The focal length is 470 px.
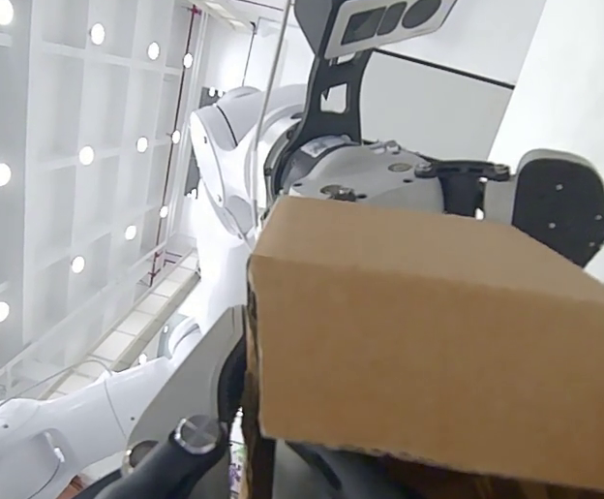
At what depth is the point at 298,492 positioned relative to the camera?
0.081 meters

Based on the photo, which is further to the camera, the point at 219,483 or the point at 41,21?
the point at 41,21

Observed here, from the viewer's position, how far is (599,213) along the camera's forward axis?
196mm

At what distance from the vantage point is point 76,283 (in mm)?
5909

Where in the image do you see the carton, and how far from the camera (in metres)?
(440, 336), 0.087 metres

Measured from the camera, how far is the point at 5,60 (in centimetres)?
424.1

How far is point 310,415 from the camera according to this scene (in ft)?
0.252

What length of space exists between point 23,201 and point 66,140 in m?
0.883

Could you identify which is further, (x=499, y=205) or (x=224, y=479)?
(x=499, y=205)

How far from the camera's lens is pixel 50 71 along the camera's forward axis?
4700 mm

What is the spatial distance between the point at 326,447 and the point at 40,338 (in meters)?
6.274

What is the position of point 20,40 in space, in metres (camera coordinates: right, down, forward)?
(-2.620, -1.971, 4.222)

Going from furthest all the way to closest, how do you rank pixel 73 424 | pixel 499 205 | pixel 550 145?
pixel 73 424, pixel 550 145, pixel 499 205

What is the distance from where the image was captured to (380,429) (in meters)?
0.076

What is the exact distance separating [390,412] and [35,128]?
18.278 feet

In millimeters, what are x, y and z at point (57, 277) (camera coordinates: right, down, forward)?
(-3066, 306, 5542)

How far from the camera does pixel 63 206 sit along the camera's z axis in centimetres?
536.3

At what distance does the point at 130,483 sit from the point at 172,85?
7.414 m
